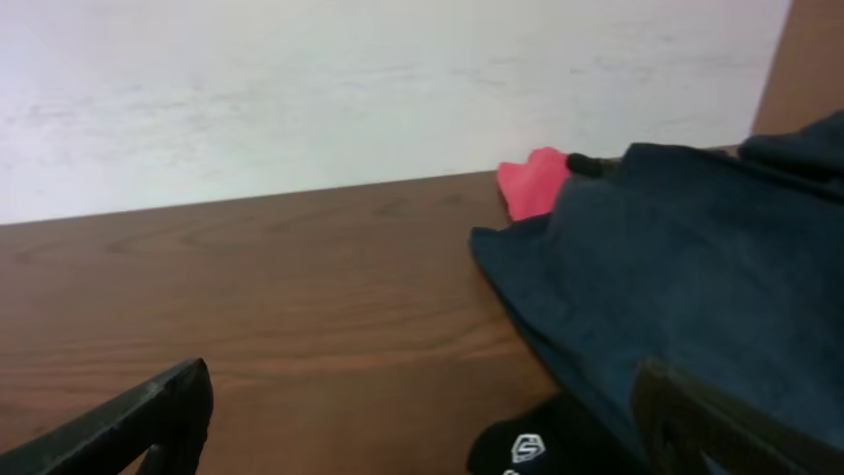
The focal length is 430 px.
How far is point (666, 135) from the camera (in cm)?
60.9
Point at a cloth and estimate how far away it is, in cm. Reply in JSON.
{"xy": [532, 182], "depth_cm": 48.7}
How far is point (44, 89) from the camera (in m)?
0.519
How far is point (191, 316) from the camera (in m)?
0.381
